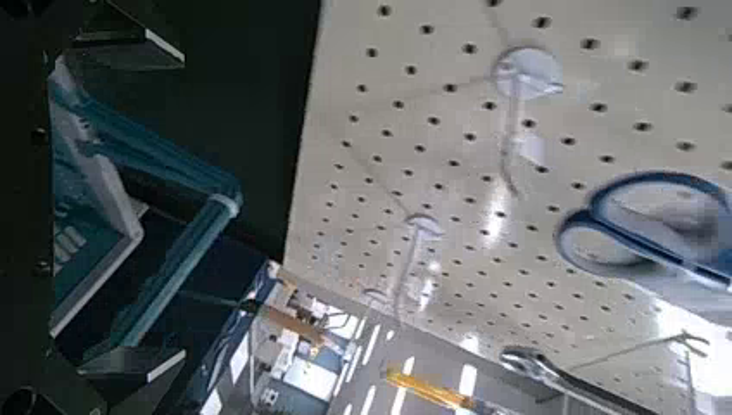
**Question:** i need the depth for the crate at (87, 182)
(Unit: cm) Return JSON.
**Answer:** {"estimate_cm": 28.9}

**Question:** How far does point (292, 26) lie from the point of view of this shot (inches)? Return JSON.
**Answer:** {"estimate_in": 10.9}

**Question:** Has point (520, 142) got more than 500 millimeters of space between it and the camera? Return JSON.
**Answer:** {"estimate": false}

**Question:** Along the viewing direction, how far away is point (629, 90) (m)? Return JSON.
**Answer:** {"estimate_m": 0.215}

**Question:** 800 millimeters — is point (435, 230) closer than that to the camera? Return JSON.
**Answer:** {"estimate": true}

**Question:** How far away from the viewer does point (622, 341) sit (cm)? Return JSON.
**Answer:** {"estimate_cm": 39.2}

